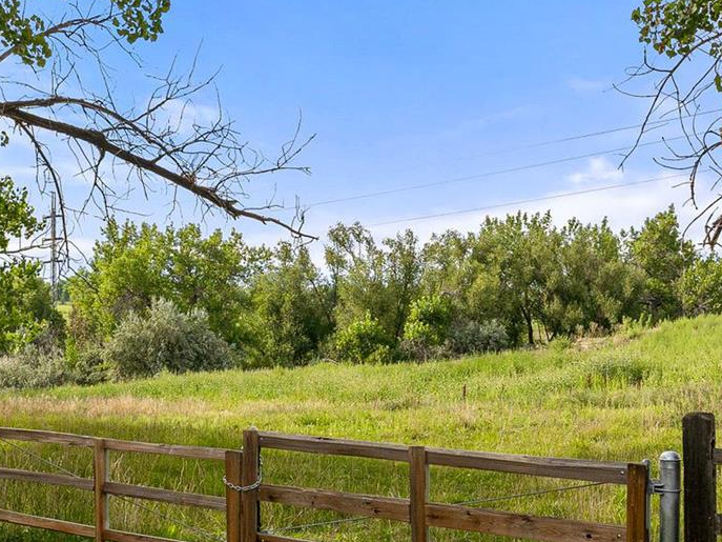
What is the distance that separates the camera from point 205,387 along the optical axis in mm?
26041

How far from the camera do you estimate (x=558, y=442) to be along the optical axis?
1339 cm

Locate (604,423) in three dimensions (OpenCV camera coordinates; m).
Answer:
(3.88, 2.47, 14.84)

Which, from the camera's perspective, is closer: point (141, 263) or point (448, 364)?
point (448, 364)

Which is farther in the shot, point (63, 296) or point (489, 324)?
point (489, 324)

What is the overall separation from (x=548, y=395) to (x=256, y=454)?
13.5 m

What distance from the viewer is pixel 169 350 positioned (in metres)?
38.9

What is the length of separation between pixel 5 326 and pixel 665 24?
10515 millimetres

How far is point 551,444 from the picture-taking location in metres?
13.3

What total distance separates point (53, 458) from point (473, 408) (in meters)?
7.89

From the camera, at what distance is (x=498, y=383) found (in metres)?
22.3

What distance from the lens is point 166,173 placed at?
838cm

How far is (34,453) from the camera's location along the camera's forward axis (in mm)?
14446

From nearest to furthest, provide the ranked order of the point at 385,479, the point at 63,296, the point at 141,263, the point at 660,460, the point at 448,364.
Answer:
the point at 660,460, the point at 63,296, the point at 385,479, the point at 448,364, the point at 141,263

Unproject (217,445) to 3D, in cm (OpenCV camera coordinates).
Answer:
(-230, 278, 1433)

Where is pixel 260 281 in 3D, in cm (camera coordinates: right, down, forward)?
(-559, 64, 5002)

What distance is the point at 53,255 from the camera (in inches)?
304

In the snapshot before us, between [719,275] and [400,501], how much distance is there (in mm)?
36203

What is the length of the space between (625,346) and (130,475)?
756 inches

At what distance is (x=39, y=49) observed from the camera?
829 centimetres

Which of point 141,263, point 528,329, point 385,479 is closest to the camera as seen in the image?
point 385,479

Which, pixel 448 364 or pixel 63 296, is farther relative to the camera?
pixel 448 364

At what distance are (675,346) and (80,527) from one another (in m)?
21.1
